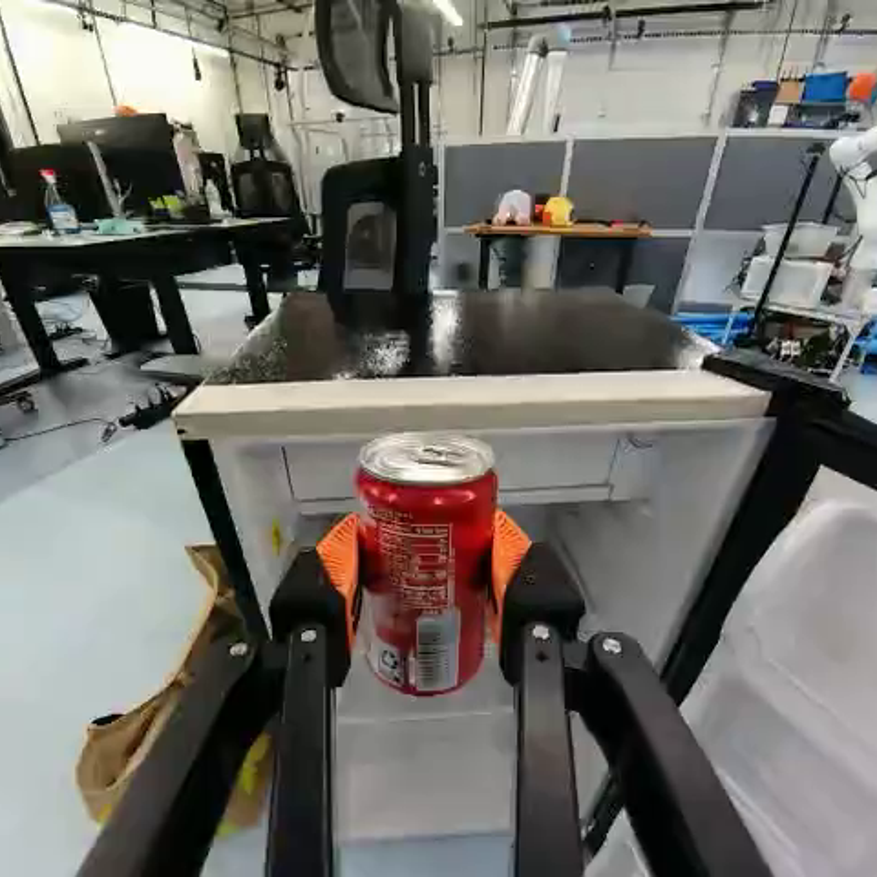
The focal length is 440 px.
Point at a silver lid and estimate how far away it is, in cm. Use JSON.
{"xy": [406, 457], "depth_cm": 18.3}
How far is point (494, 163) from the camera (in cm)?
284.8
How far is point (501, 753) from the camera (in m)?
0.75
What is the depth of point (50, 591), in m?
1.19
